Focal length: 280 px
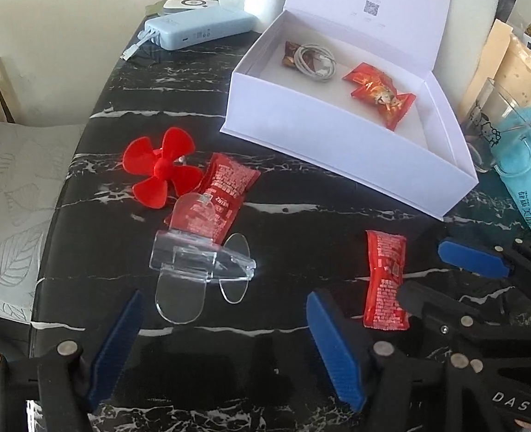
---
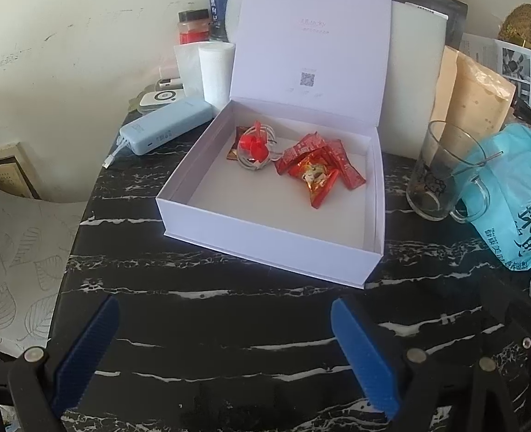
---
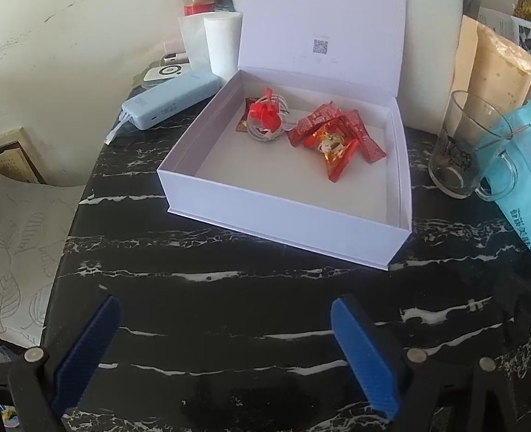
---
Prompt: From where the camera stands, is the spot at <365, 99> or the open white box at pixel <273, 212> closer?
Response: the open white box at pixel <273, 212>

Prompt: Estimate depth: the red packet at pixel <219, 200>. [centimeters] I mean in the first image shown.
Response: 18.4 cm

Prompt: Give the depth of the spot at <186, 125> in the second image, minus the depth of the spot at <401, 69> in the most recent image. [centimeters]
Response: 10.4 cm

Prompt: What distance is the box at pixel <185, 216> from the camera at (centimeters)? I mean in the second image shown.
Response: 27.0 cm

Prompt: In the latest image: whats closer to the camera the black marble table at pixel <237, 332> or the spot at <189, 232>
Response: the black marble table at pixel <237, 332>

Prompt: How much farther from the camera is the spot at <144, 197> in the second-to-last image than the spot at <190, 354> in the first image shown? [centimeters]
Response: 20.3 cm

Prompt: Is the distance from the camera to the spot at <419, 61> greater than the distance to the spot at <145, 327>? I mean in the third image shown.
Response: yes

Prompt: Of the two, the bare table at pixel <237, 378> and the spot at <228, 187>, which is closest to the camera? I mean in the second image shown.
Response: the bare table at pixel <237, 378>

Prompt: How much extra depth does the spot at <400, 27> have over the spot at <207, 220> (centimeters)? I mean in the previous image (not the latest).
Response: 4.8 cm

